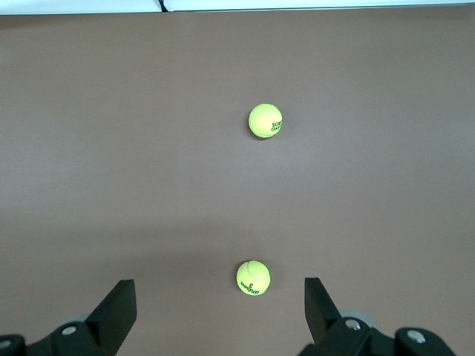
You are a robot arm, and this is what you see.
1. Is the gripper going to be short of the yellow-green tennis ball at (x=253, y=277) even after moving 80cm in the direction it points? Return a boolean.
False
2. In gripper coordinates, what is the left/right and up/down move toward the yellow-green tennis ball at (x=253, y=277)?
Right 4.1cm, down 17.2cm
